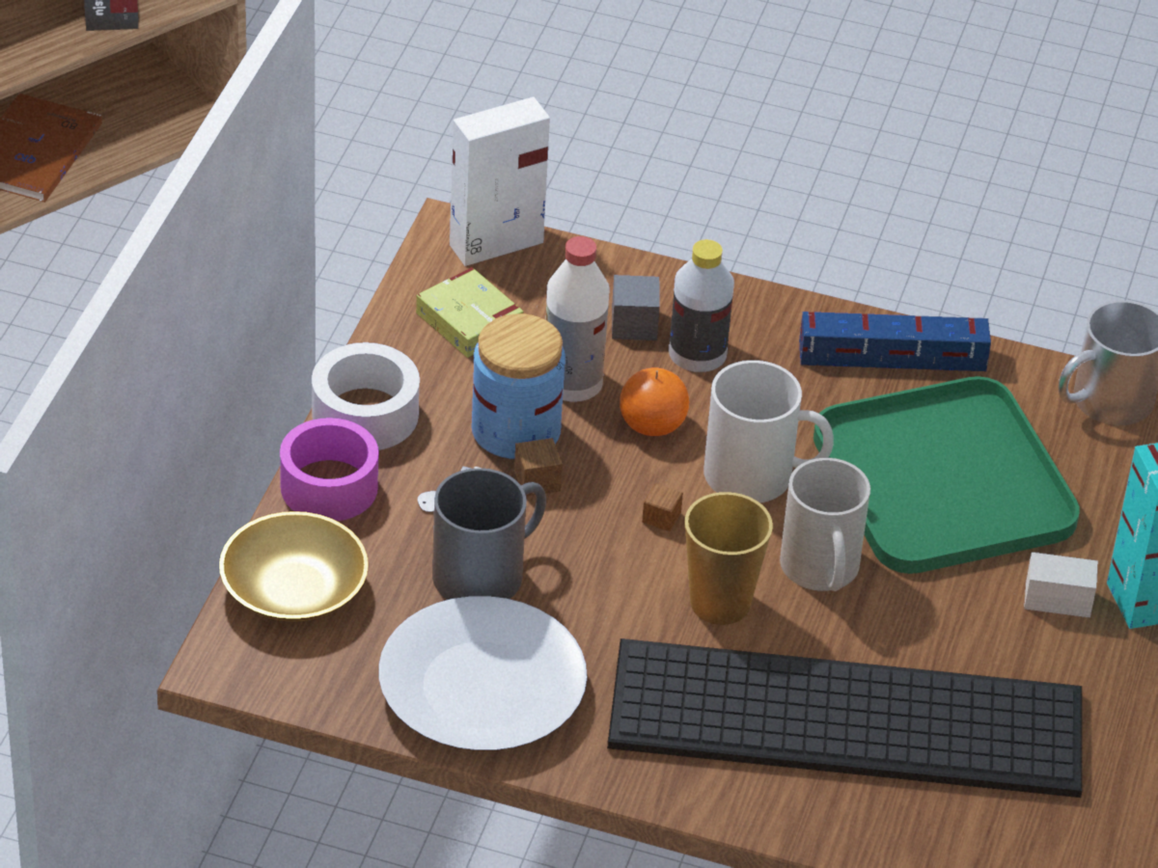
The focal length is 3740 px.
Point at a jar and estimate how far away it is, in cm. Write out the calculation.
Location: (517, 383)
Opposite edges: (516, 443), (521, 314)
Span in pixels = sqrt((521 - 516)**2 + (443 - 314)**2) = 129 px
Actual span ~ 12.7 cm
Depth = focal length * actual span / span in pixels = 3740 * 12.7 / 129 = 368.2 cm
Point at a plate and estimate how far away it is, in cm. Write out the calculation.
Location: (482, 672)
Opposite edges: (379, 672), (586, 672)
Span in pixels = 586 - 379 = 207 px
Actual span ~ 19.1 cm
Depth = focal length * actual span / span in pixels = 3740 * 19.1 / 207 = 345.1 cm
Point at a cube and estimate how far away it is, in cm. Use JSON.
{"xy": [662, 507], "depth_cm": 361.1}
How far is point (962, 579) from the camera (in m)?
3.601
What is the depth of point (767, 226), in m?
5.089
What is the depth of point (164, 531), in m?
3.805
